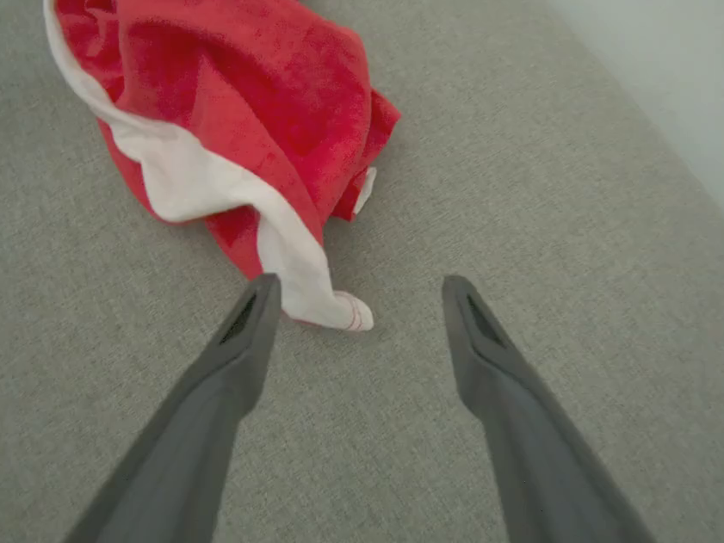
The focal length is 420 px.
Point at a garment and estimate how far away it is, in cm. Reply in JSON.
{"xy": [219, 79], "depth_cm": 17.2}
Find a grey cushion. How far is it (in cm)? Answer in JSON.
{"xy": [21, 305], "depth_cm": 19.1}
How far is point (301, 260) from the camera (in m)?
0.161
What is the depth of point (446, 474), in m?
0.186
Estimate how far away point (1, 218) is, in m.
0.201
